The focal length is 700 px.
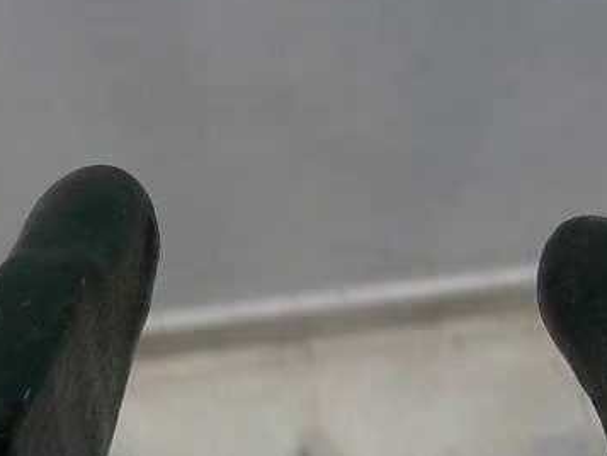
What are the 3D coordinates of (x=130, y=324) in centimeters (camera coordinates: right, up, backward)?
(-2.2, -1.2, -8.9)

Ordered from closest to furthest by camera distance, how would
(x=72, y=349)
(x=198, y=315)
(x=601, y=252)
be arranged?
(x=72, y=349) < (x=601, y=252) < (x=198, y=315)

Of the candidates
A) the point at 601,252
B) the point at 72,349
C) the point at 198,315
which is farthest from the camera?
the point at 198,315

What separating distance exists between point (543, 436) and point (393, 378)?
7.57 inches

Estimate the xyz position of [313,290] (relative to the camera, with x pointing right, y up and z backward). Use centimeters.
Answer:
(1.2, -7.4, -83.1)

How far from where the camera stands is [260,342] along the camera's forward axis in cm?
87.4

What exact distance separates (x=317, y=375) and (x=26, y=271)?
2.657 ft

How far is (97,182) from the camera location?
9.4cm

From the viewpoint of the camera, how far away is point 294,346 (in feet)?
2.873

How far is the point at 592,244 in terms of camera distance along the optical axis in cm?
9.3

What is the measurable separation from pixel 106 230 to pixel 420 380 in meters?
0.825

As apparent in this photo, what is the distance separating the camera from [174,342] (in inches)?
33.20

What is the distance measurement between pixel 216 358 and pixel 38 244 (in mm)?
802

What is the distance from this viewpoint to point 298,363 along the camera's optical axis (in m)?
0.865

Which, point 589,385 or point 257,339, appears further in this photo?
point 257,339

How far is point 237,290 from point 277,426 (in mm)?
170

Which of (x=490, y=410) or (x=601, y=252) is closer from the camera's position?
(x=601, y=252)

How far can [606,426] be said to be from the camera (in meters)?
0.089

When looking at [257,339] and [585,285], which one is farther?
[257,339]

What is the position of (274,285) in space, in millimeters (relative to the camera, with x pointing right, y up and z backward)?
(-34, -66, -806)

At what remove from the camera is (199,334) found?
841mm

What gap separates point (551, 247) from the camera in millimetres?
104
